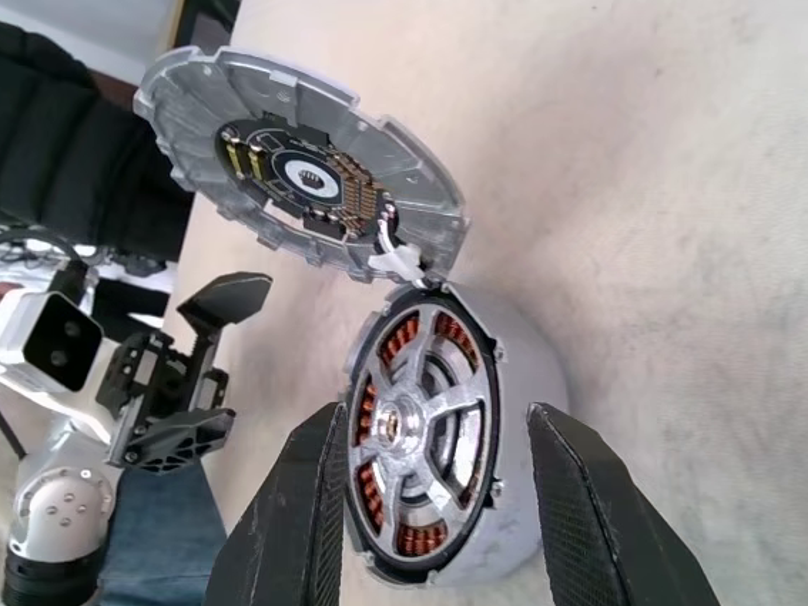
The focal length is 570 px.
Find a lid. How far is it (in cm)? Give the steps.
Position in the image: (334, 186)
Edge pixels: (138, 90), (461, 239)
Apparent span = √((461 - 138)² + (239 - 90)²) = 356 px
Real span ≈ 8.5 cm
Depth = focal length · real span / apparent span = 570 · 8.5 / 356 = 13.6 cm
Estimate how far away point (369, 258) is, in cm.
17.4
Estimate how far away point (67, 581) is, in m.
0.336
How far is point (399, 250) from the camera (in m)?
0.159
